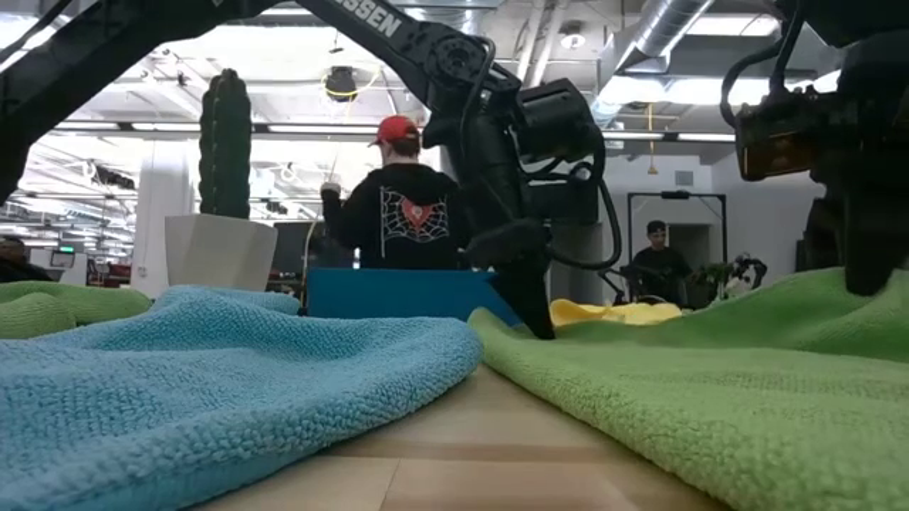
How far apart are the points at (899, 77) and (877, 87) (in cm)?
3.1
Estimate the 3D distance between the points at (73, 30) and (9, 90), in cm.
6.9
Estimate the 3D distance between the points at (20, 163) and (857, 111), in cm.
63.4
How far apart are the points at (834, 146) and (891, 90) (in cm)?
5.7
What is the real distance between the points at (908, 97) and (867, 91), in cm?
2.1
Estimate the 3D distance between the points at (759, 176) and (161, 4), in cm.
49.1
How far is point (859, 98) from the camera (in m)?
0.249
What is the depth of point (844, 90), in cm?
23.0
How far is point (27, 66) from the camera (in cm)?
37.4
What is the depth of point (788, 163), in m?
0.320
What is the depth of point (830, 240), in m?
0.355
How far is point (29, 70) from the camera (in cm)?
37.4
